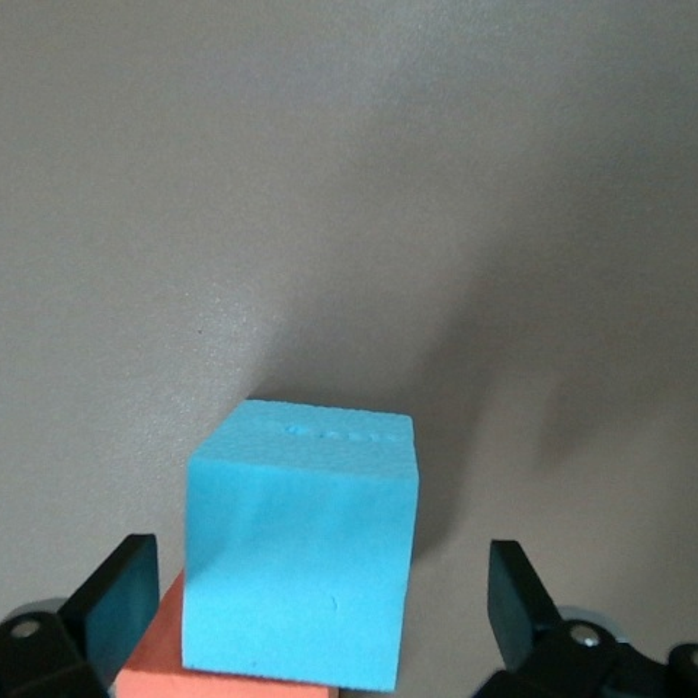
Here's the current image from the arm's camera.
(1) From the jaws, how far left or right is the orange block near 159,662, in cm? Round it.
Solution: left 5 cm
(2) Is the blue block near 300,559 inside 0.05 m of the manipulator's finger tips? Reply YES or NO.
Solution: YES
